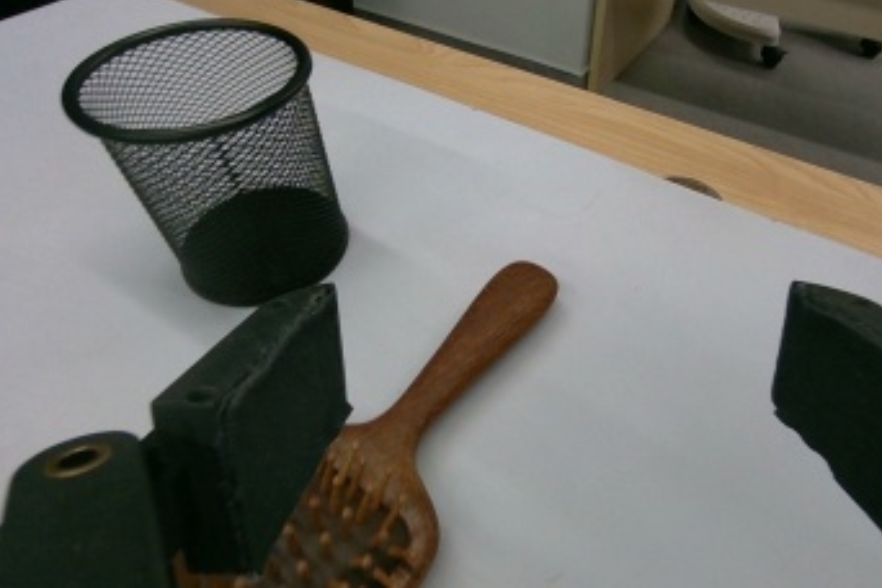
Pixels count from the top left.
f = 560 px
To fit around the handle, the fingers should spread 20mm.
